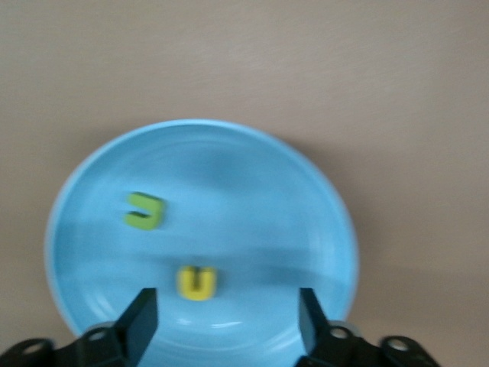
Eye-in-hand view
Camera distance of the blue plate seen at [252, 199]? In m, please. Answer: It's roughly 0.20 m from the lens.
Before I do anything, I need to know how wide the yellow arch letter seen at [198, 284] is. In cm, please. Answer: I'd estimate 3 cm.
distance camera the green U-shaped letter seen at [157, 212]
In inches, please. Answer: Estimated at 8 in.
